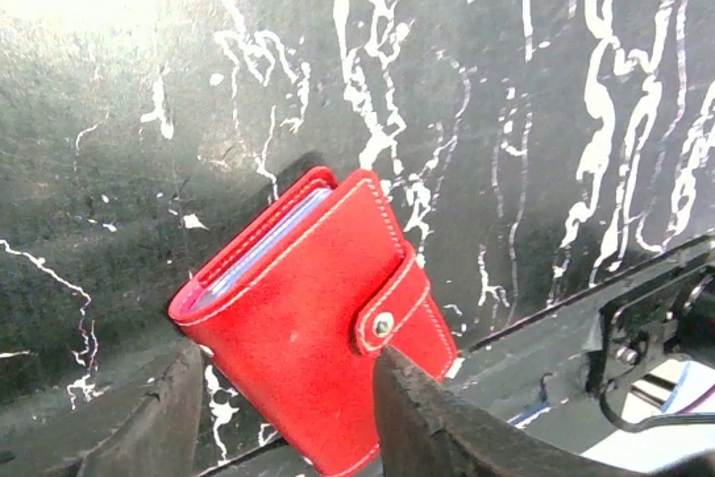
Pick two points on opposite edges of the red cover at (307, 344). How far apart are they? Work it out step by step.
Physical size ≈ 7.8 cm
Edges: (249, 399), (411, 246)
Size in the image = sqrt((411 - 249)^2 + (399 - 246)^2) = 223 px
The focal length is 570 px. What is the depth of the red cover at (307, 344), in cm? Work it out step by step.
Depth = focal length * physical size / size in the image = 570 * 7.8 / 223 = 19.9 cm
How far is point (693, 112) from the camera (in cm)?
32.0
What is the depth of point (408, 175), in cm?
21.9
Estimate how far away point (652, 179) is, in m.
0.322
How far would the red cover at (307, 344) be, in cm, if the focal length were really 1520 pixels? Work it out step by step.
Depth = focal length * physical size / size in the image = 1520 * 7.8 / 223 = 53.2 cm
